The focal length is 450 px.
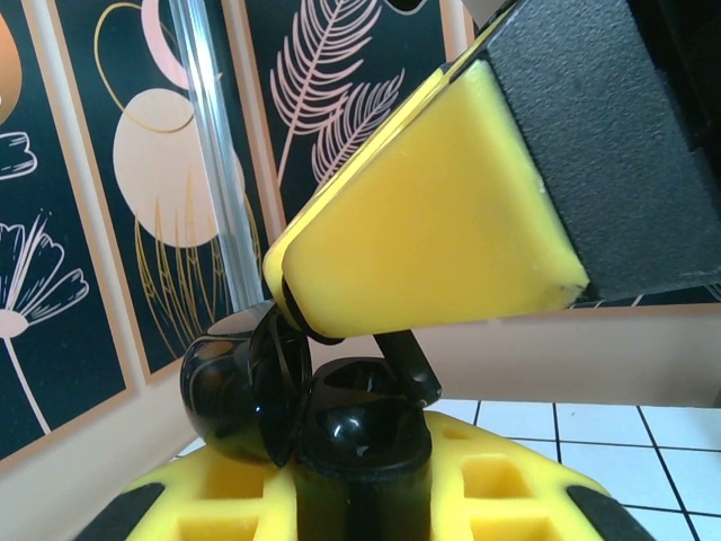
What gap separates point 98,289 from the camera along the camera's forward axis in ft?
1.88

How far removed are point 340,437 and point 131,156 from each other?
2.233 feet

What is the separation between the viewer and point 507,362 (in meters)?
0.70

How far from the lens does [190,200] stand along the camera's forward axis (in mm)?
741

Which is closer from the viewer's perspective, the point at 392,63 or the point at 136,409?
the point at 136,409

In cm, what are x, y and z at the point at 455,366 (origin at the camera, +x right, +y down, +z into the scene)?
(15.9, 15.3, 72.7)

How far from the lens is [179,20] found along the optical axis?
2.403 ft

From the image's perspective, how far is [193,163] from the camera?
0.75 m

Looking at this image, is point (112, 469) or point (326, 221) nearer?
point (326, 221)

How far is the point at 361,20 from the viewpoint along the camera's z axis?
65.7 cm

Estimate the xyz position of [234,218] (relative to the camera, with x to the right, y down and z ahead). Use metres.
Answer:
(-0.222, -0.099, 0.801)

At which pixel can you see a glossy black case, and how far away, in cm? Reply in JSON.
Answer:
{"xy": [254, 395], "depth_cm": 6.0}

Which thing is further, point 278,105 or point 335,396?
point 278,105

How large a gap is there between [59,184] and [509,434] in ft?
2.08

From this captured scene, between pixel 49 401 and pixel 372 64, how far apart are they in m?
0.62

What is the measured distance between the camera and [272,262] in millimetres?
78

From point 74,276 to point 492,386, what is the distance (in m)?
0.61

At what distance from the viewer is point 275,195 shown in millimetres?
783
